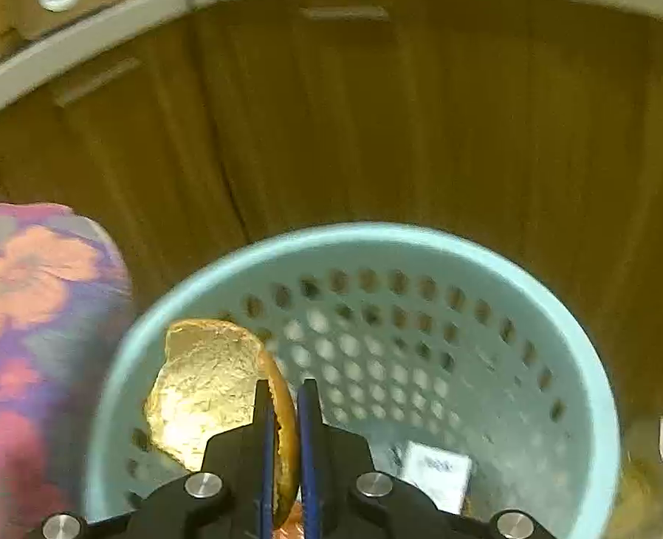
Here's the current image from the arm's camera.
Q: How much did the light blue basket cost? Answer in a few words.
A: Can't tell from the photo.
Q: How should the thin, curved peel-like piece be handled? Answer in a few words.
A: Grip gently to avoid tearing it.
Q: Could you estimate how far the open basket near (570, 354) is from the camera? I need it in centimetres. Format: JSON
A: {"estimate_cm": 20.5}
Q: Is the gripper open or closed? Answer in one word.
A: Closed
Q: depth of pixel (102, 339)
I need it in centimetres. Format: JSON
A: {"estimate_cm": 23.0}
